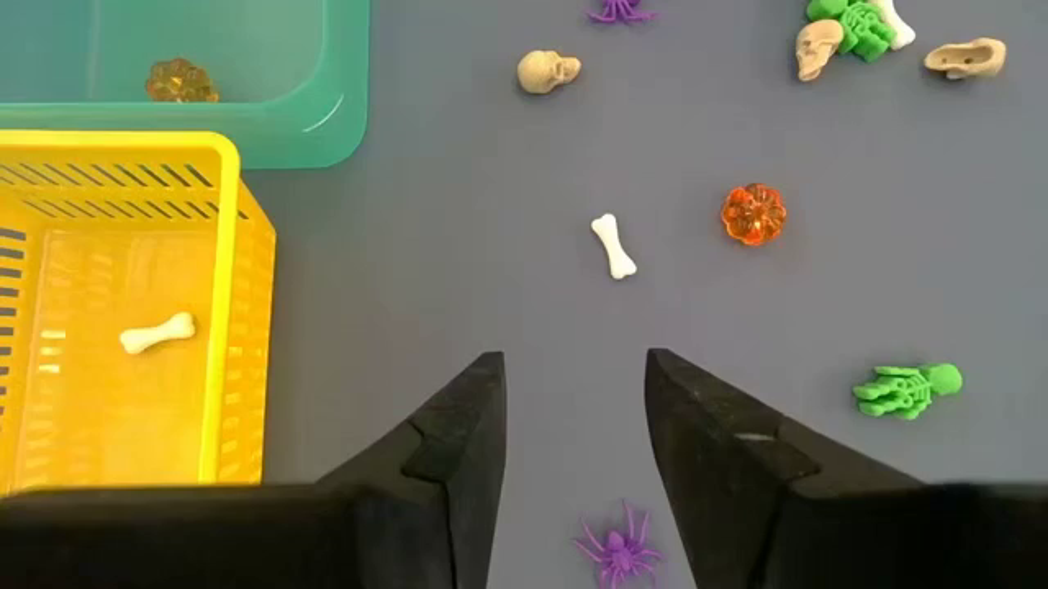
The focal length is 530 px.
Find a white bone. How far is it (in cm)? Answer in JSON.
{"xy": [606, 226], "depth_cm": 20.5}
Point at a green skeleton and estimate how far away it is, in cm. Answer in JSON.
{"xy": [896, 395], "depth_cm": 19.3}
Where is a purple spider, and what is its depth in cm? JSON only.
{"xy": [619, 557], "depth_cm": 19.1}
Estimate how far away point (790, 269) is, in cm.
20.7
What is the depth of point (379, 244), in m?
0.207
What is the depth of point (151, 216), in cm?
19.7
